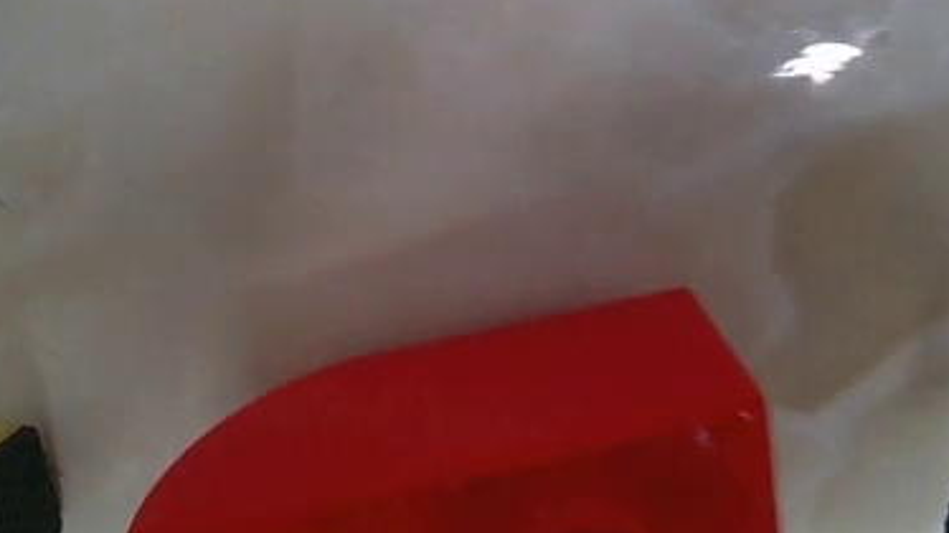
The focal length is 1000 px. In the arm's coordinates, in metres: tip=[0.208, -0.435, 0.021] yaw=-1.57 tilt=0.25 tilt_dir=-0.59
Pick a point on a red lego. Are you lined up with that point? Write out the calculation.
Red lego: at (485, 531)
Where the gripper would land: (501, 484)
Error right in the image ≈ -0.004 m
Error up in the image ≈ 0.007 m, after correcting for the viewing angle (in raw pixels, the point is below the landing spot)
Image right, in the arm's axes = (cos(yaw), sin(yaw)) = (cos(-1.57), sin(-1.57)) = (0.001, -1.000)
Image up, in the arm's axes = (-sin(yaw), cos(yaw)) = (1.000, 0.001)
Move = error right · image right + error up · image up = -0.004 · (0.001, -1.000) + 0.007 · (1.000, 0.001) = (0.007, 0.004) m
Goal = tip + move = (0.208, -0.435) + (0.007, 0.004) = (0.215, -0.431) m
Distance to move = √(0.007² + 0.004²) = 0.008 m
Lined up (within 0.02 m)? 0.008 < 0.02, so yes
